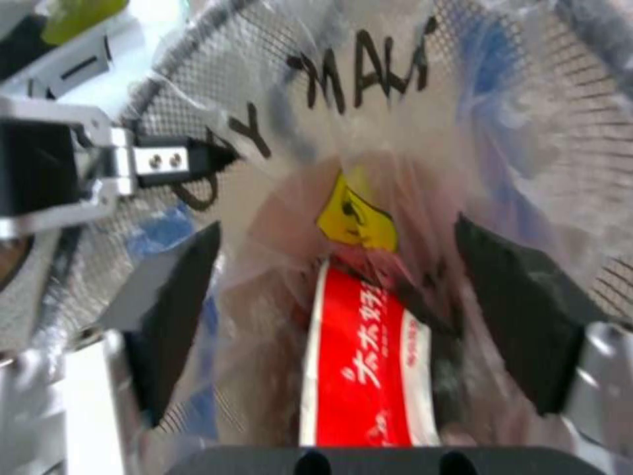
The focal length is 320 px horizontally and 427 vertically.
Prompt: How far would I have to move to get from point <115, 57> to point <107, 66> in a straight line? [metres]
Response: 0.019 m

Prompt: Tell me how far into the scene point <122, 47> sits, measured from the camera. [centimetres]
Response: 61.0 cm

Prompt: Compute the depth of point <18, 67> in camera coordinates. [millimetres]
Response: 592 mm

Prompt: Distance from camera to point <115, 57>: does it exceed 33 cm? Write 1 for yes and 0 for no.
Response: 1

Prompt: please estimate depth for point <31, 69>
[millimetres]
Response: 599 mm

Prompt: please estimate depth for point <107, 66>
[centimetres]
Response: 60.6 cm

